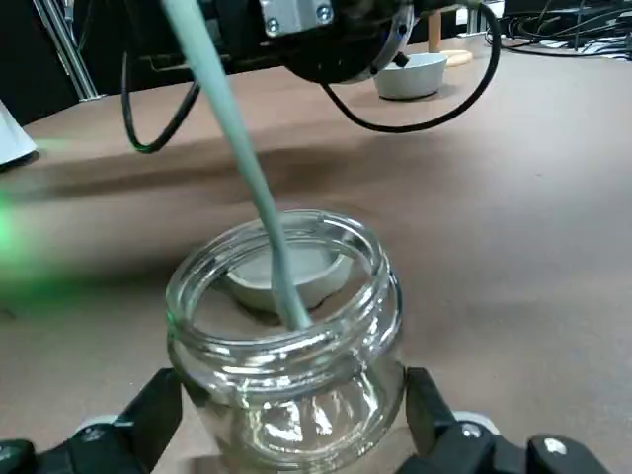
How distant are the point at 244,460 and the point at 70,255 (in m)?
0.254

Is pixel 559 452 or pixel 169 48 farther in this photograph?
pixel 169 48

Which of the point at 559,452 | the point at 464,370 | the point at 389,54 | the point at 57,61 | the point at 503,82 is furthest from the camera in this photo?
the point at 57,61

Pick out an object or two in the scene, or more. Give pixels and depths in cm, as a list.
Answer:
- spoon (233, 128): 12.5 cm
- jar (296, 406): 11.7 cm

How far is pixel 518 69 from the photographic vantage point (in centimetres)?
62.6

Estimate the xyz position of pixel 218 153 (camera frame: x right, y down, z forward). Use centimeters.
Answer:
(-12.4, -10.8, 48.2)

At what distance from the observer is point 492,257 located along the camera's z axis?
0.738 ft

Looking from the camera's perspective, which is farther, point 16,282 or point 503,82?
point 503,82

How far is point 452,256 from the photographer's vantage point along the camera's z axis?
0.232m

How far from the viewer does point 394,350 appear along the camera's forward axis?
0.137m

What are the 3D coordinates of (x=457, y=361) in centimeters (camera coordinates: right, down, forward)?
(6.2, 5.4, 16.8)

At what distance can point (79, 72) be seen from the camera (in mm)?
1116

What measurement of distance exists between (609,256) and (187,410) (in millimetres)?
233

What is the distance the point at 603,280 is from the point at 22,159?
0.779 metres

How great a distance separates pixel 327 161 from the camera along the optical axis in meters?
0.399

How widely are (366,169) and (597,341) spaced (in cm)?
24.1

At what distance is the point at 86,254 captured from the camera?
30.7cm

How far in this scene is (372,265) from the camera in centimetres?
13.1
